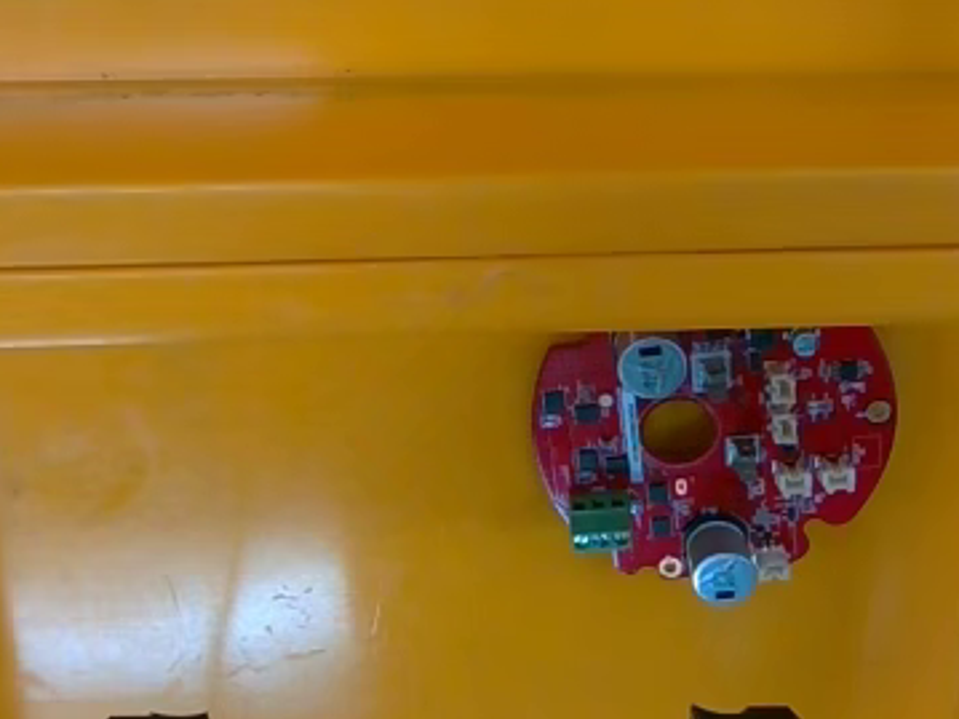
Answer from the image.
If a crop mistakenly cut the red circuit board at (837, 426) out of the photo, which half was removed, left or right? Right
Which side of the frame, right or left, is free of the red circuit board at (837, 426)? Left
